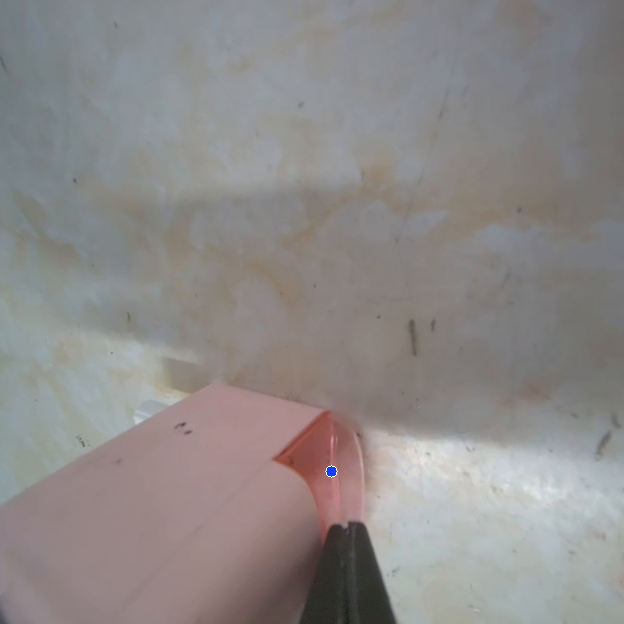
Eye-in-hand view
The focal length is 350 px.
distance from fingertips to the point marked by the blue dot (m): 0.025
